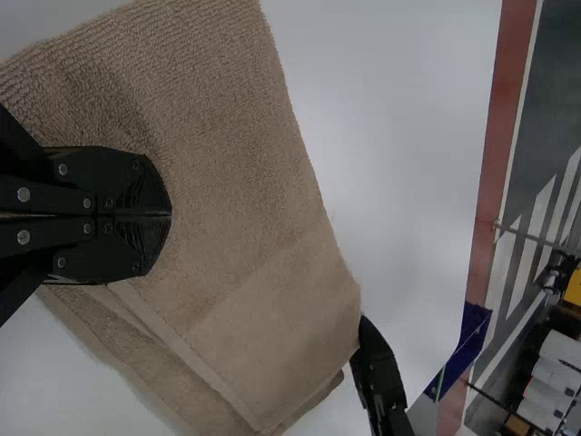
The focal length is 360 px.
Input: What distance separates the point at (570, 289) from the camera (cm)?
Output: 605.3 centimeters
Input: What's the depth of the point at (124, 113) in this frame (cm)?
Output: 19.8 centimeters
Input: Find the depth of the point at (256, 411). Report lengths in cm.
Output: 36.8 centimeters
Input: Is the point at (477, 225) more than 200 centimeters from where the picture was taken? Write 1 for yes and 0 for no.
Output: 1
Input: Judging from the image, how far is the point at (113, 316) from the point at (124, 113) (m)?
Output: 0.135 meters
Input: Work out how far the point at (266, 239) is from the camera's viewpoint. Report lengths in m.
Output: 0.293 meters
